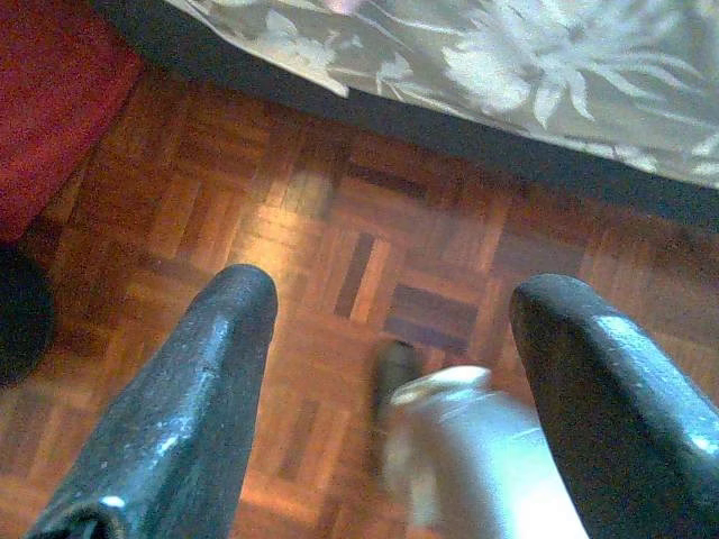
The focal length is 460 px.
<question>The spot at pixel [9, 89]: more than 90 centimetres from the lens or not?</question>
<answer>No.</answer>
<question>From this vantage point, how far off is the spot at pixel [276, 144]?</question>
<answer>68.8 centimetres.</answer>
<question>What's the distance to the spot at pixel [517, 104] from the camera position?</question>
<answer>42.7 centimetres.</answer>
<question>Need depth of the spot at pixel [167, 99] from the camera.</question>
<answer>69.3 centimetres.</answer>
